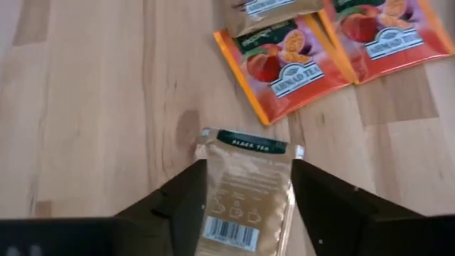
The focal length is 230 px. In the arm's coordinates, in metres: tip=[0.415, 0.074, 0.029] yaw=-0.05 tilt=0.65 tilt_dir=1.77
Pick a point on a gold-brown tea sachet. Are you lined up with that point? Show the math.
Gold-brown tea sachet: pixel (244, 195)
Where the gripper would land if lowered vertically: (259, 172)
Offset right in the picture ≈ -0.009 m
Offset up in the picture ≈ -0.013 m
Picture right, in the arm's axes = (cos(yaw), sin(yaw)) = (cos(-0.05), sin(-0.05)) = (0.999, -0.050)
Picture up, in the arm's axes = (-sin(yaw), cos(yaw)) = (0.050, 0.999)
Move = offset right × picture right + offset up × picture up = -0.009 × (0.999, -0.050) + (-0.013) × (0.050, 0.999) = (-0.010, -0.013) m
Target = tip + move = (0.415, 0.074) + (-0.010, -0.013) = (0.405, 0.061) m
Distance to move = √((-0.010)² + (-0.013)²) = 0.016 m
Lined up (within 0.02 m)? 0.016 < 0.02, so yes
